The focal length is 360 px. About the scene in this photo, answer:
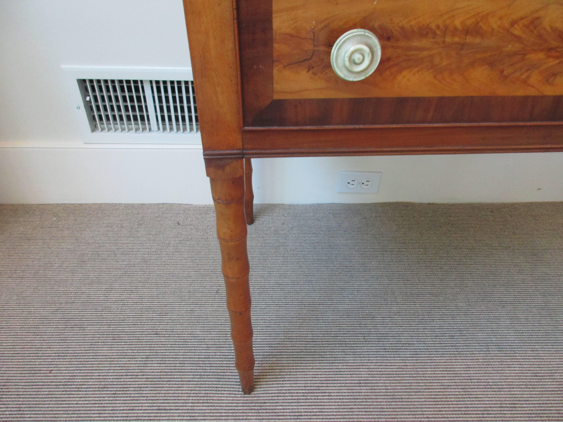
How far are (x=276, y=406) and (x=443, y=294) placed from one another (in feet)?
1.69

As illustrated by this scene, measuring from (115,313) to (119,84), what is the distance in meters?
0.65

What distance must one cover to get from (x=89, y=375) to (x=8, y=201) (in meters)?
0.82

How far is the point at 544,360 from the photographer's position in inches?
30.9

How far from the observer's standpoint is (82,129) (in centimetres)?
111

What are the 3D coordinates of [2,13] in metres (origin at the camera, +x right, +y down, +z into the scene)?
(-0.74, -0.52, 0.95)

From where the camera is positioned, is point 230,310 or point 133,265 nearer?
point 230,310

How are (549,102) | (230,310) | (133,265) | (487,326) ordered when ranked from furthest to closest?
(133,265) → (487,326) → (230,310) → (549,102)

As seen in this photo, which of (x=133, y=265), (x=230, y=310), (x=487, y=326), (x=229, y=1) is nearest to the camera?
(x=229, y=1)

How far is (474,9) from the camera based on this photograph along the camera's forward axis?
395mm

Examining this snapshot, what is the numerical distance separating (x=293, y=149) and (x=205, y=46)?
16 centimetres

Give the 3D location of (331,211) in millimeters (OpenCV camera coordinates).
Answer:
(169, 3, 1223)

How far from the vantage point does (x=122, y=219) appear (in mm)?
1178

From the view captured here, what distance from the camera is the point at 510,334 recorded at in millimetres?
835

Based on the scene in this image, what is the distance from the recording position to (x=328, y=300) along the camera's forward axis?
92 centimetres

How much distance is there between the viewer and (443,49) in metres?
0.42

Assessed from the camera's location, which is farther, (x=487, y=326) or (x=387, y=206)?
(x=387, y=206)

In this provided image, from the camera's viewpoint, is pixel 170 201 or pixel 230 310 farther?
pixel 170 201

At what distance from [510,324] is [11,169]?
1.51 m

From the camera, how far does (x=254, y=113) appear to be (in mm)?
451

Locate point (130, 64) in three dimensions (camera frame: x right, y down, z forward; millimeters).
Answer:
(-422, -408, 1005)

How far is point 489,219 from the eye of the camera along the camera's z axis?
121 cm

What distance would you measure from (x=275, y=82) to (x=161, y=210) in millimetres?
896
